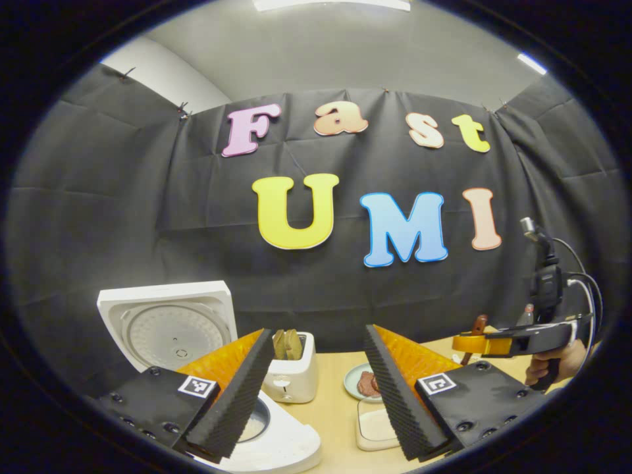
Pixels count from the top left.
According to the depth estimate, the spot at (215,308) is 0.33 metres from the camera.
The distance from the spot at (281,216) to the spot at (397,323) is 0.70 metres.
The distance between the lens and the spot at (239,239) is 0.84 metres.
